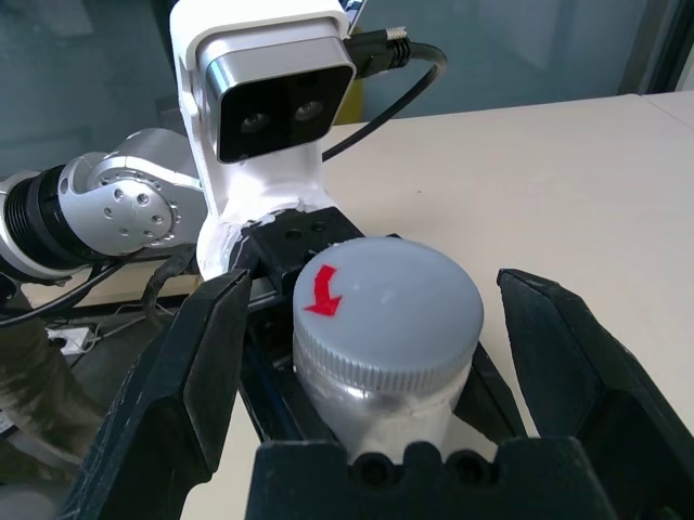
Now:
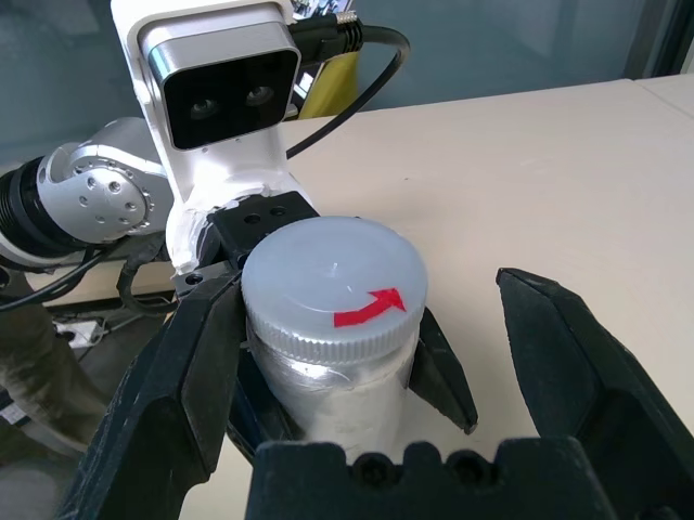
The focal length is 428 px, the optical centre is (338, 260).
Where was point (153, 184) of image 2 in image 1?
[182, 196]
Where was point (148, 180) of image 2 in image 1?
[176, 192]
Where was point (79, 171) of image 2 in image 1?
[105, 183]
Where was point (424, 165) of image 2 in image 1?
[434, 177]
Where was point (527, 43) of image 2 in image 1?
[526, 55]
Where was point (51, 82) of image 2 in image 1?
[46, 85]
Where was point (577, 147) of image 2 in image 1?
[587, 162]
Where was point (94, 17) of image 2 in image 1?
[88, 18]
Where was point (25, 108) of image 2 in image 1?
[18, 110]
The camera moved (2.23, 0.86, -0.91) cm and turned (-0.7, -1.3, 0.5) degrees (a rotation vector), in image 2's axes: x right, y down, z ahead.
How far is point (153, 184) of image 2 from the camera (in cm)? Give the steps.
In image 1: (182, 196)
Lens distortion: small
With the camera's turn undone = (182, 196) rotated by (0.7, 1.3, -0.5) degrees = (192, 192)
Shift in x = 192 - 153 = 39 px
Pixels from centre = 192 - 338 = -146 px
Depth = (focal length · move right - pixels from centre · move ahead) / shift = (428 · 2.23 - (-146) · (-0.91)) / 39 = (954.44 - 132.86) / 39 = 821.58 / 39 = 21.1 cm
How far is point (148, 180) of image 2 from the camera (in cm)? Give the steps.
In image 1: (176, 192)
Lens distortion: small
With the camera's turn undone = (176, 192) rotated by (0.7, 1.3, -0.5) degrees = (186, 189)
Shift in x = 186 - 148 = 38 px
Pixels from centre = 186 - 338 = -152 px
Depth = (focal length · move right - pixels from centre · move ahead) / shift = (428 · 2.23 - (-152) · (-0.91)) / 38 = (954.44 - 138.32) / 38 = 816.12 / 38 = 21.5 cm
